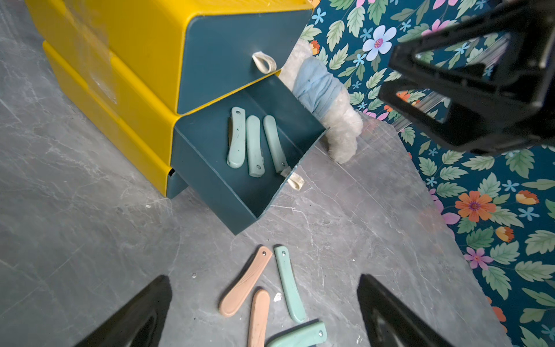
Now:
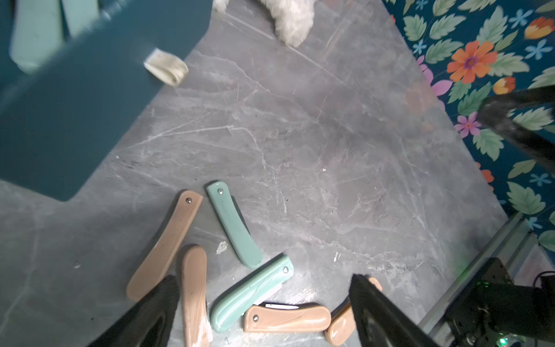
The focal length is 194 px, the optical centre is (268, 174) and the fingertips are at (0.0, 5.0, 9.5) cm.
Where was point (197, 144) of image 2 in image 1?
[272, 215]
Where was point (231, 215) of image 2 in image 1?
[288, 274]
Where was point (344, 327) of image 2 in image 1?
out of view
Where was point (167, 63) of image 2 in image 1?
[297, 179]
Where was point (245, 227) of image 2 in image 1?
[296, 287]
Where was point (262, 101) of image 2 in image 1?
[315, 196]
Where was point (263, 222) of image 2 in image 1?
[307, 287]
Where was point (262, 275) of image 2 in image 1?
[304, 330]
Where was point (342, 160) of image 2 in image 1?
[367, 256]
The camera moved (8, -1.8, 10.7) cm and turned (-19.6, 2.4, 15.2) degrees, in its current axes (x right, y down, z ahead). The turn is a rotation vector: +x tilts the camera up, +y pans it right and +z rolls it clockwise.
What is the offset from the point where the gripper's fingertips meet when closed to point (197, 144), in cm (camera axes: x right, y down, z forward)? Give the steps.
Same point in image 1: (272, 215)
Lens distortion: small
Without the rotation = (272, 215) rotated by (19.6, -2.4, -15.2) degrees = (266, 147)
Disparity in x = 266 − 197 = 69 px
Pixels from centre = 266 − 268 = -2 px
Depth = (focal length × move right − pixels from centre × move ahead) / disparity = (194 × 8 − (-2) × 10.7) / 69 = (1552 − (-21.4)) / 69 = 1573.4 / 69 = 22.8 cm
Right of the camera = (x − centre x) × depth / focal length = (197 − 268) × 22.8 / 194 = -8.3 cm
Down from the camera = (y − centre y) × depth / focal length = (144 − 174) × 22.8 / 194 = -3.5 cm
Offset = (right, down, depth) − fingertips = (-8.3, -3.5, 22.8) − (0.0, 5.0, 9.5) = (-8.3, -8.5, 13.3) cm
Between the fingers? no
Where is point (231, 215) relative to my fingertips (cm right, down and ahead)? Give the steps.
Same point in image 1: (288, 274)
Lens distortion: small
Without the rotation = (288, 274) rotated by (19.6, -2.4, -15.2) degrees = (293, 194)
Disparity in x = 293 − 231 = 62 px
Pixels from centre = 293 − 268 = 25 px
Depth = (focal length × move right − pixels from centre × move ahead) / disparity = (194 × 8 − 25 × 10.7) / 62 = (1552 − 267.5) / 62 = 1284.5 / 62 = 20.7 cm
Right of the camera ≈ -3.9 cm
Down from the camera ≈ 4.0 cm
Offset = (right, down, depth) − fingertips = (-3.9, 4.0, 20.7) − (0.0, 5.0, 9.5) = (-3.9, -1.0, 11.2) cm
Between the fingers? no
